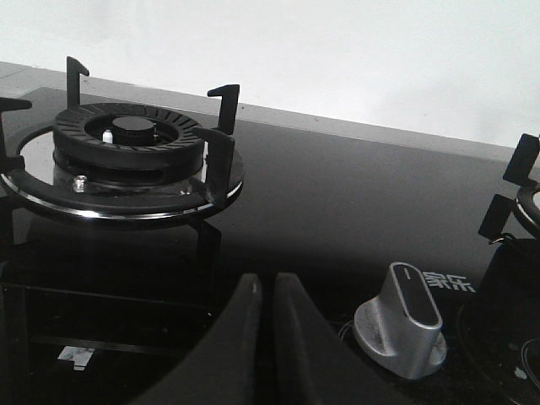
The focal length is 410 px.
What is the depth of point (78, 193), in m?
0.261
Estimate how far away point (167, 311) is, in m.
0.200
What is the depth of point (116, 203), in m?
0.259
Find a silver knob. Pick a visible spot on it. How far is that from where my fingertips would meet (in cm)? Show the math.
Where the fingertips would meet: at (269, 303), depth ≈ 11.6 cm
Silver knob: at (398, 324), depth ≈ 17.2 cm
Ahead = object depth − fingertip depth = 17.2 − 11.6 = 5.6 cm
Right of the fingertips ≈ 5.3 cm
Down from the fingertips ≈ 2.4 cm
Distance = √(ahead² + right² + down²) = √(5.6² + 5.3² + 2.4²) = 8.1 cm
